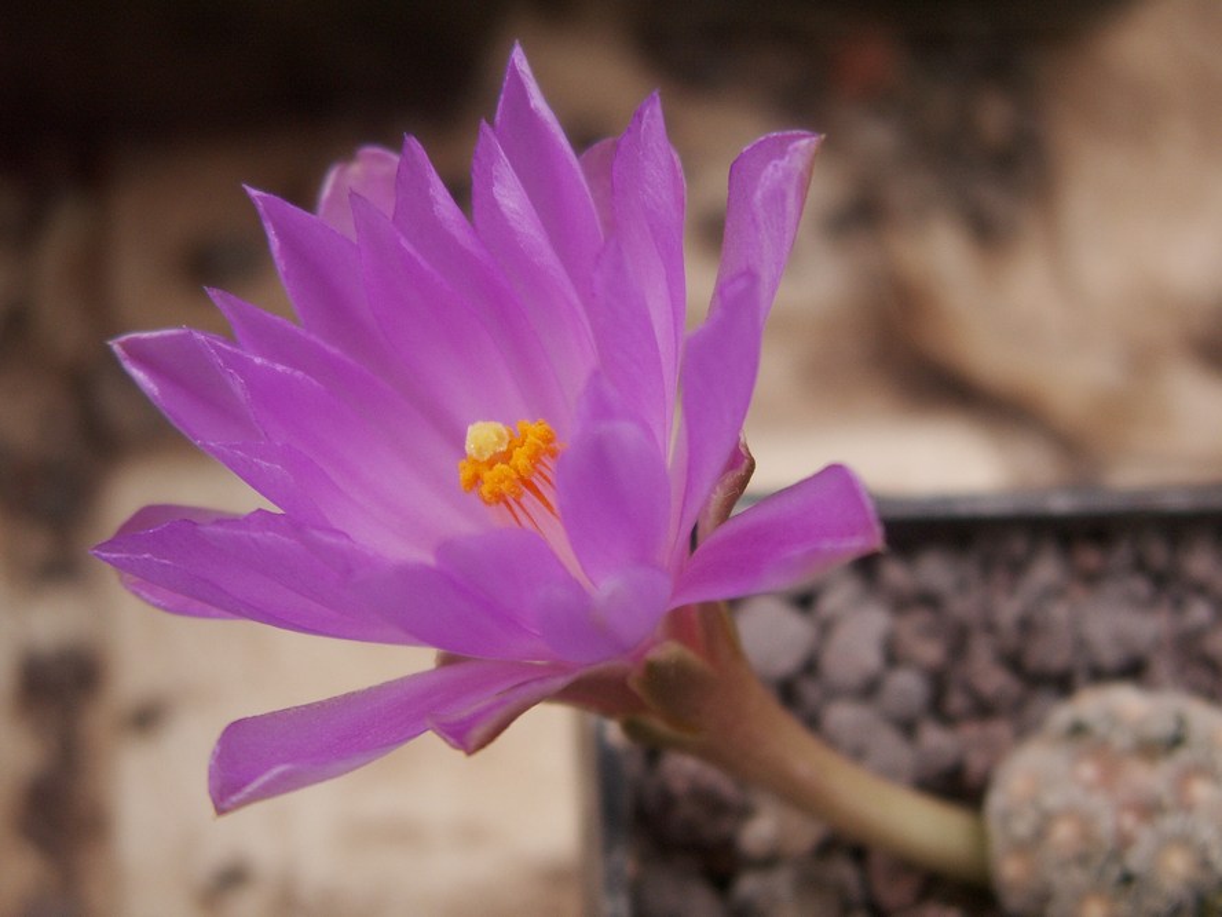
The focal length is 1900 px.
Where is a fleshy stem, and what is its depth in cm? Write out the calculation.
Pixel: (786, 751)
Opposite edges: (646, 657), (987, 880)
Apparent span = √((987 − 646)² + (880 − 657)²) = 407 px
True span ≈ 2.1 cm
Depth = focal length × true span / apparent span = 1900 × 2.1 / 407 = 9.8 cm
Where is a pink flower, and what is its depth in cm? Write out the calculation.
Pixel: (480, 435)
Opposite edges: (211, 771), (816, 143)
Apparent span = √((816 − 211)² + (771 − 143)²) = 872 px
True span ≈ 3.9 cm
Depth = focal length × true span / apparent span = 1900 × 3.9 / 872 = 8.5 cm
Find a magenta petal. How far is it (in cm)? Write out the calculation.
Pixel: (348, 729)
Opposite edges: (208, 781), (555, 671)
Apparent span = √((555 − 208)² + (781 − 671)²) = 364 px
True span ≈ 1.6 cm
Depth = focal length × true span / apparent span = 1900 × 1.6 / 364 = 8.4 cm
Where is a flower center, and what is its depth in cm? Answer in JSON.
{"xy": [511, 466], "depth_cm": 9.0}
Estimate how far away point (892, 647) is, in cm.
12.4
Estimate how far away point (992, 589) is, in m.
0.13
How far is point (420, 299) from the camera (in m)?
0.09
